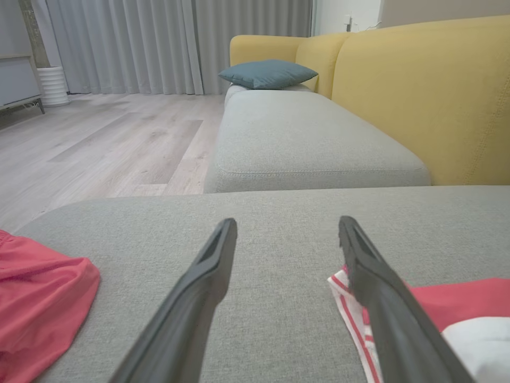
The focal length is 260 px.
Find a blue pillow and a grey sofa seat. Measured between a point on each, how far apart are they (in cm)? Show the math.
Blue pillow: pixel (271, 73), depth: about 155.2 cm
Grey sofa seat: pixel (452, 233), depth: about 31.6 cm
Offset across the image: about 86.8 cm
Depth offset = 155.2 - 31.6 = 123.6 cm
Distance = sqrt(offset across the image^2 + depth offset^2) = sqrt(86.8^2 + 123.6^2) = 151.0 cm
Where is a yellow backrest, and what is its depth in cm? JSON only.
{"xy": [481, 88], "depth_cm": 55.0}
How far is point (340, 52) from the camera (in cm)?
140.6
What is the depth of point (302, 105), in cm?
108.8
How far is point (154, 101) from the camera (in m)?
2.943
